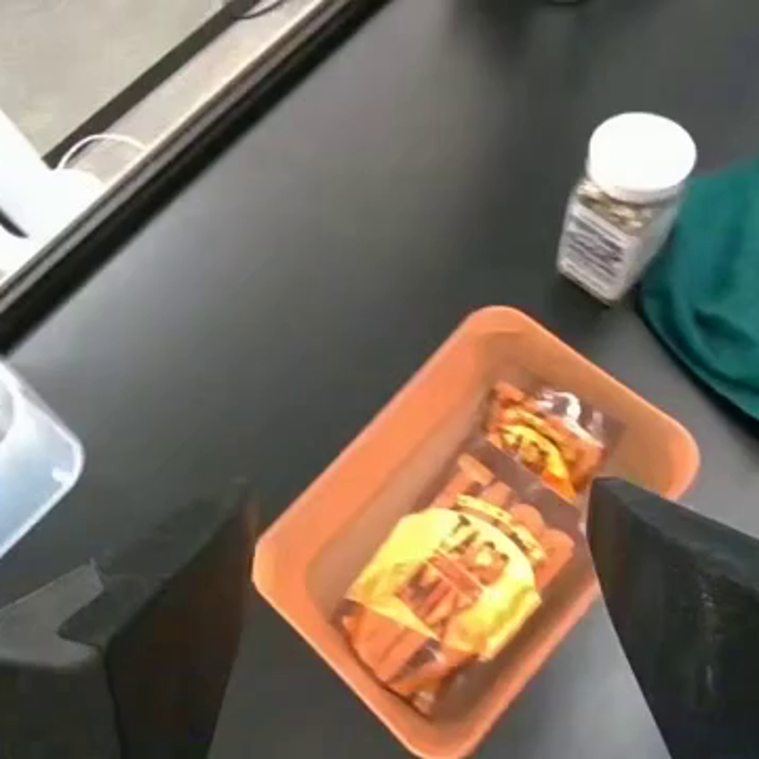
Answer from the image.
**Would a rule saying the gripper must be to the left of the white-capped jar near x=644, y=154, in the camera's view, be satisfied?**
Yes.

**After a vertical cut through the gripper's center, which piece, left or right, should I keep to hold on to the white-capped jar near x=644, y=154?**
Right.

